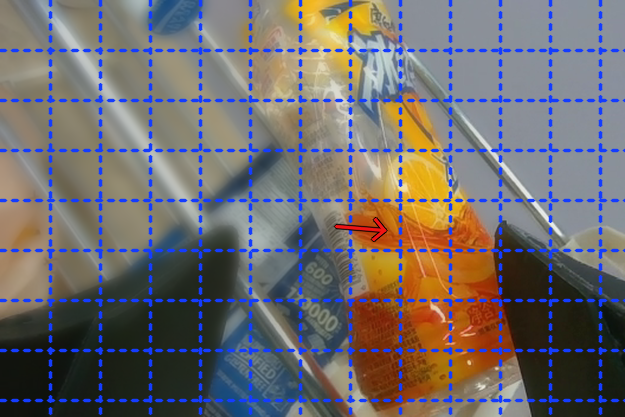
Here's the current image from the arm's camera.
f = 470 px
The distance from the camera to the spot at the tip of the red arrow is 15 cm.
